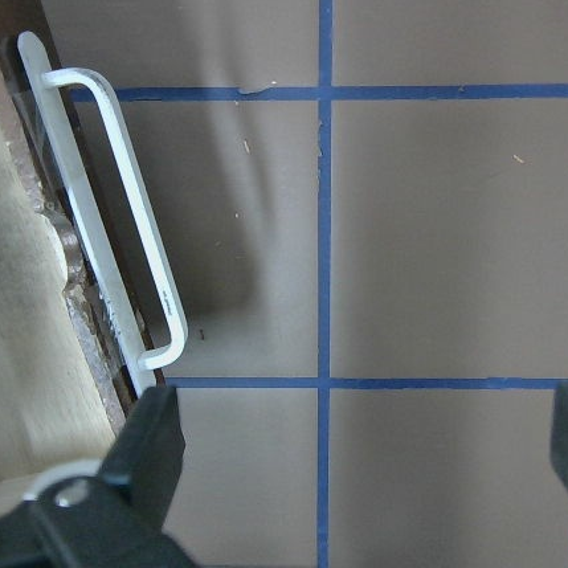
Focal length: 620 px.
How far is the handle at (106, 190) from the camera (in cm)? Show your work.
Physical size: about 16.4 cm
Edge pixels: (66, 69), (164, 364)
Size in pixels = sqrt((164 - 66)^2 + (364 - 69)^2) = 311 px
Depth = focal length * physical size / size in pixels = 620 * 16.4 / 311 = 32.7 cm
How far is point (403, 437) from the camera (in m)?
0.531
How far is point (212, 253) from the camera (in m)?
0.489
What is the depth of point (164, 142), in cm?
46.6
